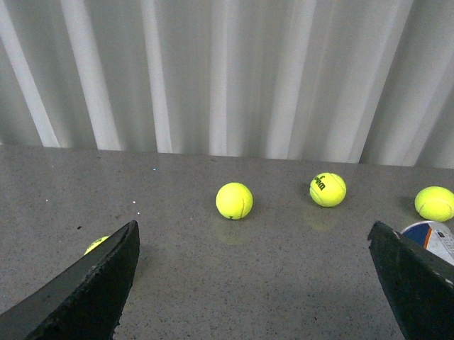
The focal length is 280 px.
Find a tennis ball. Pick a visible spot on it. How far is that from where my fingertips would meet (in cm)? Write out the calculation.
Where the fingertips would meet: pixel (251, 233), depth ≈ 10.2 cm
Tennis ball: pixel (234, 197), depth ≈ 49.7 cm
Ahead = object depth - fingertip depth = 49.7 - 10.2 = 39.5 cm
Right of the fingertips ≈ 0.5 cm
Down from the fingertips ≈ 2.0 cm
Straight-line distance = sqrt(ahead^2 + right^2 + down^2) = sqrt(39.5^2 + 0.5^2 + 2.0^2) = 39.6 cm
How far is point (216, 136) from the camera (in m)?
0.713
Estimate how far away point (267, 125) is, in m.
0.706
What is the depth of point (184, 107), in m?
0.687
